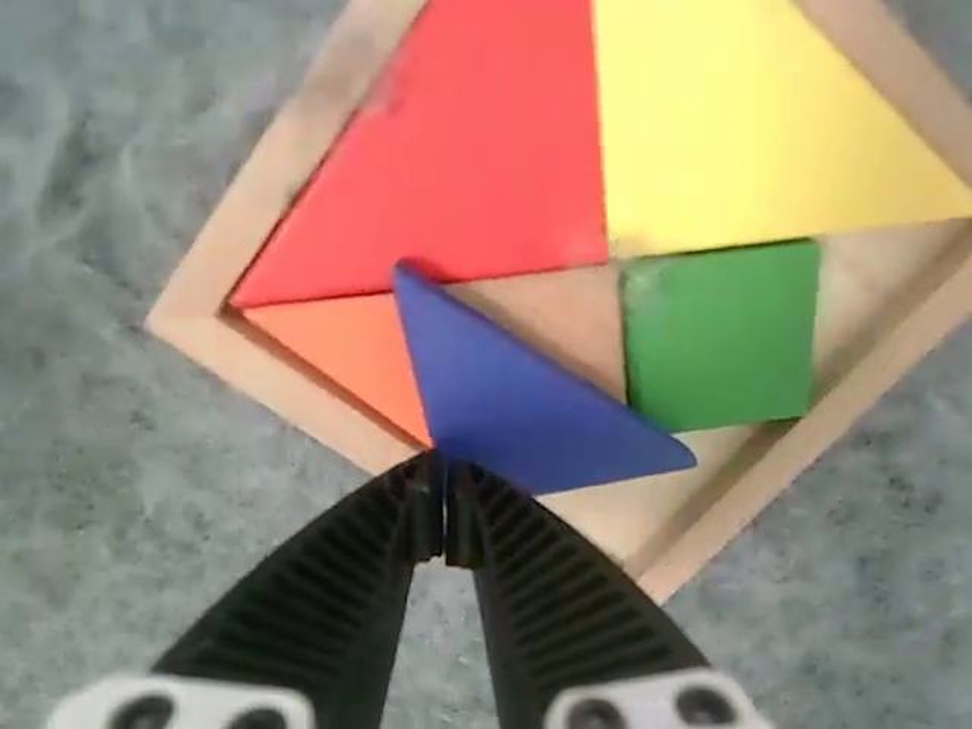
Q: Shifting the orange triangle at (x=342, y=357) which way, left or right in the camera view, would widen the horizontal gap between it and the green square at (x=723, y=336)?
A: left
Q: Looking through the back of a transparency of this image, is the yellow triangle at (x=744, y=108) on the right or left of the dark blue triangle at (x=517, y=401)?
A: left
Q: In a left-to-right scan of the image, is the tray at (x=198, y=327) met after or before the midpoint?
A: before
